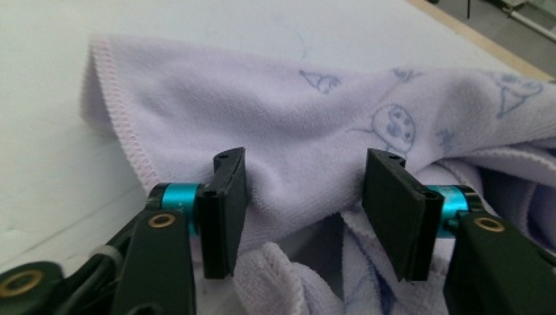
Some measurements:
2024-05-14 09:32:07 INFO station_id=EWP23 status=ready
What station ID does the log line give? EWP23
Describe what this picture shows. A black two-fingered gripper with teal bands is positioned over a crumpled pale lavender towel with blue printed drawings, lying on a white surface.
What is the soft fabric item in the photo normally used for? Drying or wiping things
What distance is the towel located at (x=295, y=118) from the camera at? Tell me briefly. Somewhere near 11.6cm.
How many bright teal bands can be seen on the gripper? Two
